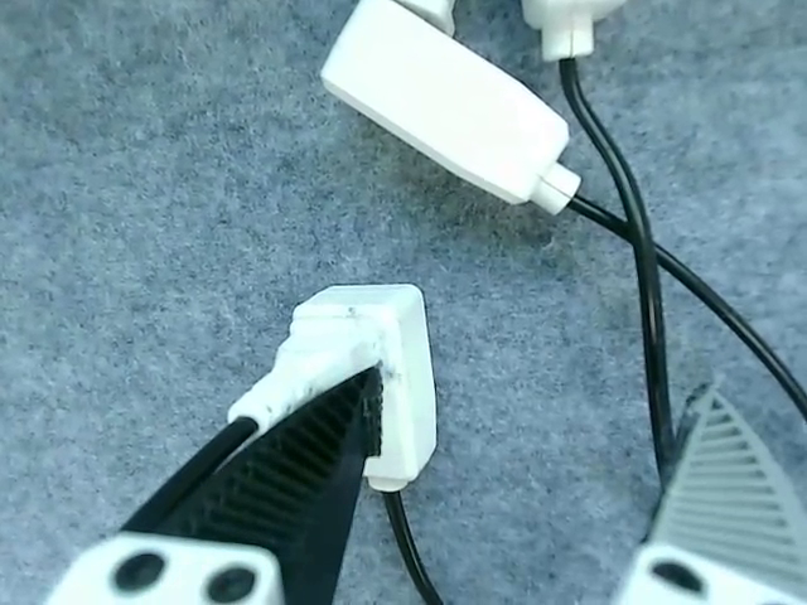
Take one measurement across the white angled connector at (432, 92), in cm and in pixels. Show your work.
Physical size ≈ 5.5 cm
Endpoints: (342, 33), (576, 186)
Apparent size = √((576 − 342)² + (186 − 33)²) = 280 px
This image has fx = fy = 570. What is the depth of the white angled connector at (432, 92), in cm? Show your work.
Distance from the camera = focal length × physical size / apparent size = 570 × 5.5 / 280 = 11.2 cm
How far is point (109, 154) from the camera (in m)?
0.153
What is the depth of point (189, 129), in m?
0.147
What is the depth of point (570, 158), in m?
0.133
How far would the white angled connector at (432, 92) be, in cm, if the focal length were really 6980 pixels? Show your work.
Distance from the camera = focal length × physical size / apparent size = 6980 × 5.5 / 280 = 137.1 cm
